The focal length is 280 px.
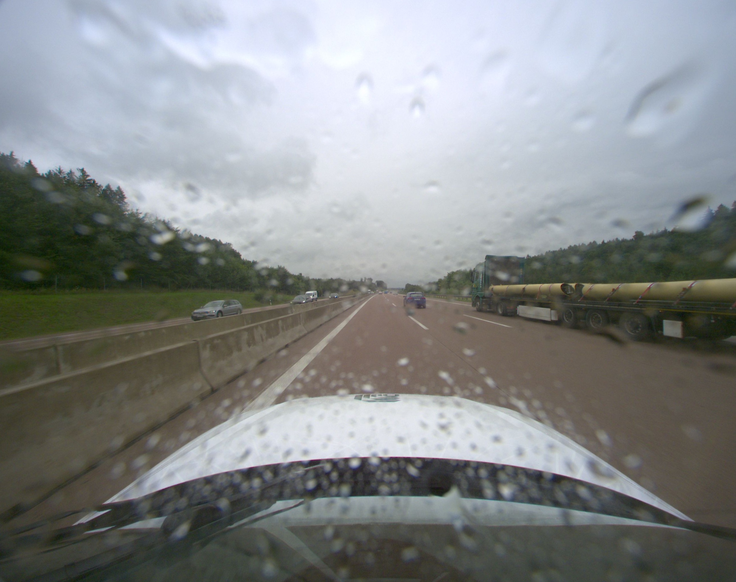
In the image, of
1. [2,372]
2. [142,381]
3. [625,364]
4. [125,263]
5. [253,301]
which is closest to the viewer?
[142,381]

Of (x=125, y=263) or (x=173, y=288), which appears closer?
(x=125, y=263)

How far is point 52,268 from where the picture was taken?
1164 inches

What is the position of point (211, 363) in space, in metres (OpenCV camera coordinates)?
(-2.68, 1.20, 4.56)

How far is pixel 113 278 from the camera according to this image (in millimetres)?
34006

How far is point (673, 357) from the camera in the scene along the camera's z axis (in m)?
5.98

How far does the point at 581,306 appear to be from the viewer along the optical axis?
996 centimetres

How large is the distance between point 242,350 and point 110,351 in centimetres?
228

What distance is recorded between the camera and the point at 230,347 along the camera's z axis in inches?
204

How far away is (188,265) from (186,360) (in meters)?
59.2

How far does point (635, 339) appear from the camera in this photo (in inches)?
320

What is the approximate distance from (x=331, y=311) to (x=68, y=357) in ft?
41.0

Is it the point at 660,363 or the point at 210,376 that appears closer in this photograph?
the point at 210,376

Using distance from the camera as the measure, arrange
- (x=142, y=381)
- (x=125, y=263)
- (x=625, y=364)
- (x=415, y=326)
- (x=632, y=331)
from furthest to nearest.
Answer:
1. (x=125, y=263)
2. (x=415, y=326)
3. (x=632, y=331)
4. (x=625, y=364)
5. (x=142, y=381)

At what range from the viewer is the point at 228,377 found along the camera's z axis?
470cm

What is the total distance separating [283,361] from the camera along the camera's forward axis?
621 centimetres

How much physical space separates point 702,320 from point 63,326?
3600cm

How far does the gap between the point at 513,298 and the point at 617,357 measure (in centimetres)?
900

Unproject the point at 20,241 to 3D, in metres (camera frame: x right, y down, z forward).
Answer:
(-34.12, -4.54, 26.67)

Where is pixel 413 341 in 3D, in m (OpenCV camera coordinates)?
(1.23, 1.55, 8.35)

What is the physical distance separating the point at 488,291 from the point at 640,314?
10.5 metres

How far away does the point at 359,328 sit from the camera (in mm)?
11663
